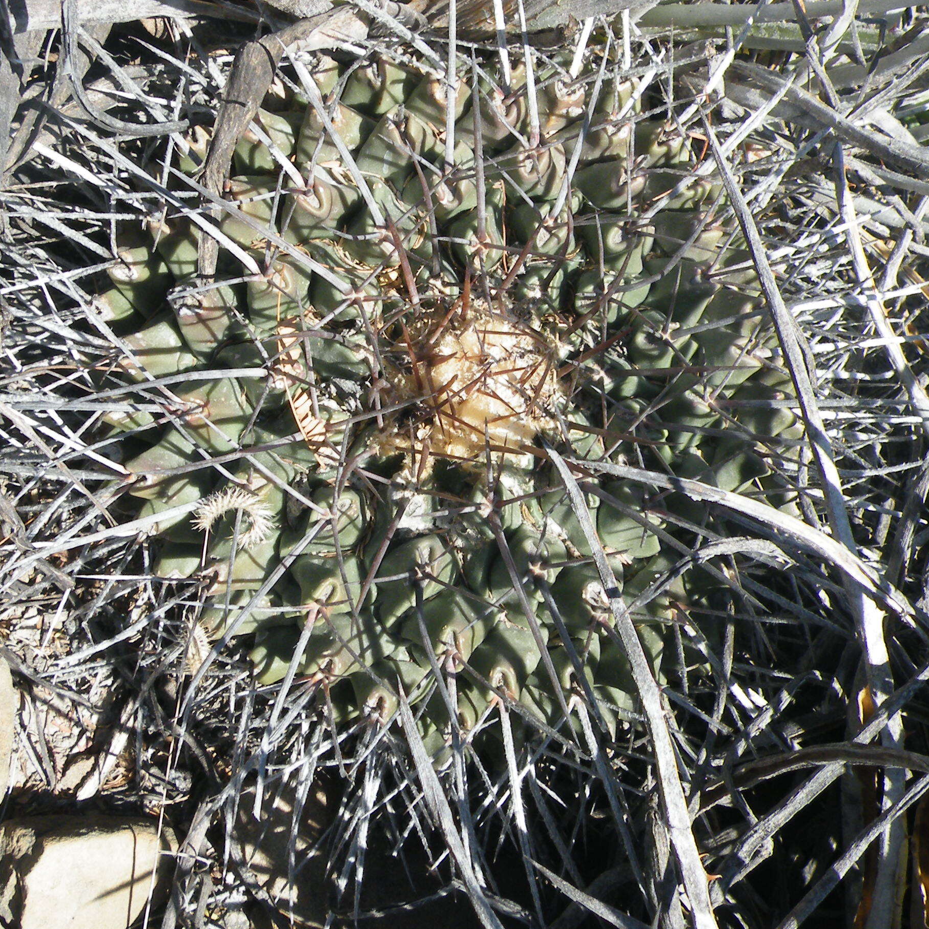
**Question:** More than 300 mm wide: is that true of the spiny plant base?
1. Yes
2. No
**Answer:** 2. No

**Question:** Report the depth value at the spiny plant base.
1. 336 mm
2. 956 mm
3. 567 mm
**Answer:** 1. 336 mm

